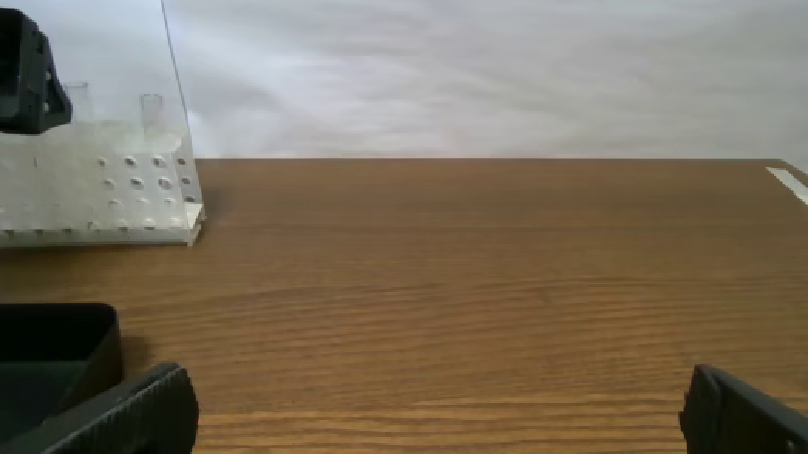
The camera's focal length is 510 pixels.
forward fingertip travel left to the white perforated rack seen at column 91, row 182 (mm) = 282
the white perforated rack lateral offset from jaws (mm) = left 305
